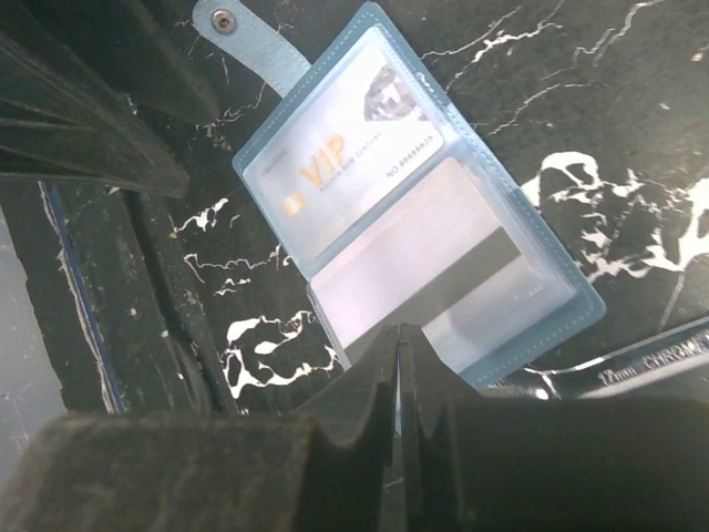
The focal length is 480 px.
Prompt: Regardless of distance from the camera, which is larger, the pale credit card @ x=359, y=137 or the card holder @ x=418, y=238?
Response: the card holder

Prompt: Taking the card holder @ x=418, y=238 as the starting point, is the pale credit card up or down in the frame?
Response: up

